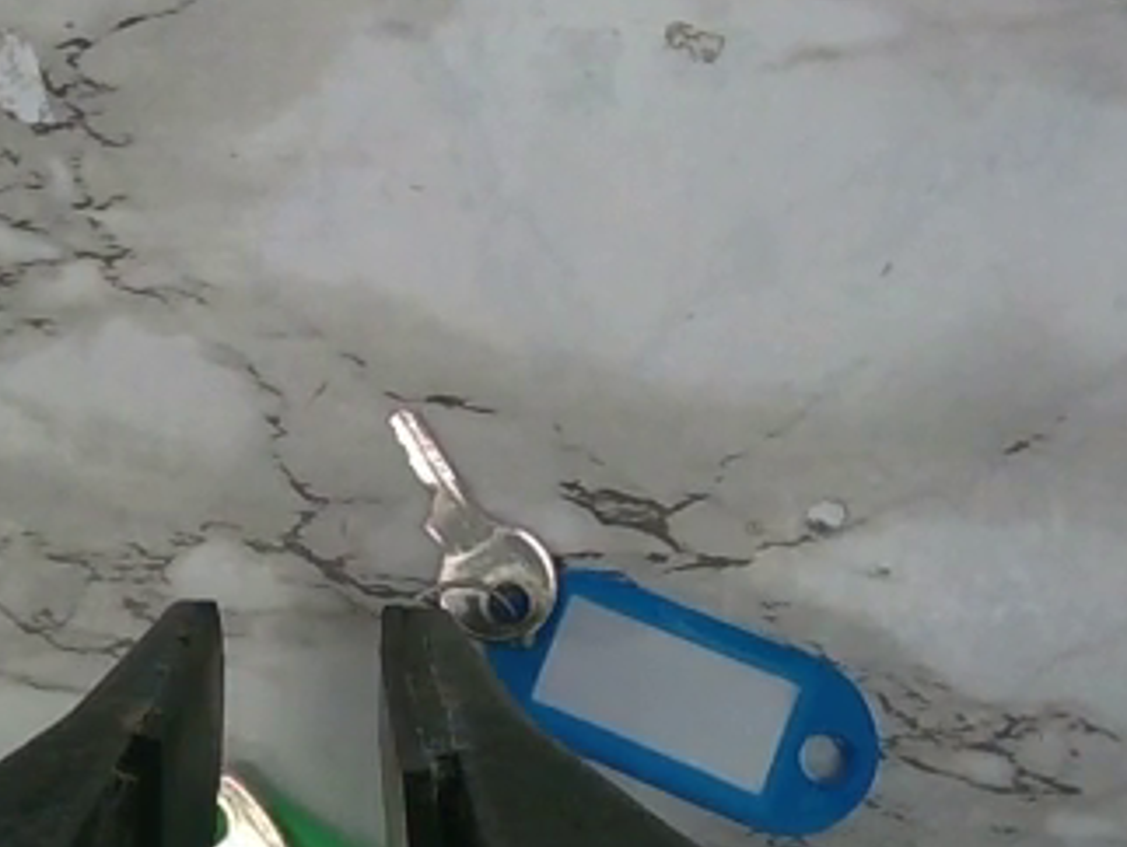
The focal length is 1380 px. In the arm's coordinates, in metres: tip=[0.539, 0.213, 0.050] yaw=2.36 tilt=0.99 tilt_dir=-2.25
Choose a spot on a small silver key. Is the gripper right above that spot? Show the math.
Small silver key: at (491, 586)
Spot straight below the gripper: (341, 626)
Offset right in the picture ~ 0.019 m
Offset up in the picture ~ 0.005 m
Picture right, in the arm's axes = (cos(yaw), sin(yaw)) = (cos(2.36), sin(2.36)) = (-0.710, 0.704)
Picture up, in the arm's axes = (-sin(yaw), cos(yaw)) = (-0.704, -0.710)
Move = offset right * picture right + offset up * picture up = 0.019 * (-0.710, 0.704) + 0.005 * (-0.704, -0.710) = (-0.017, 0.010) m
Target = tip + move = (0.539, 0.213) + (-0.017, 0.010) = (0.522, 0.223) m
Distance to move = sqrt((-0.017)**2 + 0.010**2) = 0.01972 m
Lined up (within 0.02 m)? 0.01972 < 0.02, so yes
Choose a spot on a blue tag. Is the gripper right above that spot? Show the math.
Blue tag: at (733, 719)
Spot straight below the gripper: (341, 626)
Offset right in the picture ~ 0.049 m
Offset up in the picture ~ -0.012 m
Picture right, in the arm's axes = (cos(yaw), sin(yaw)) = (cos(2.36), sin(2.36)) = (-0.710, 0.704)
Picture up, in the arm's axes = (-sin(yaw), cos(yaw)) = (-0.704, -0.710)
Move = offset right * picture right + offset up * picture up = 0.049 * (-0.710, 0.704) + (-0.012) * (-0.704, -0.710) = (-0.026, 0.043) m
Target = tip + move = (0.539, 0.213) + (-0.026, 0.043) = (0.513, 0.256) m
Distance to move = sqrt((-0.026)**2 + 0.043**2) = 0.050 m
Lined up (within 0.02 m)? 0.050 >= 0.02, so no
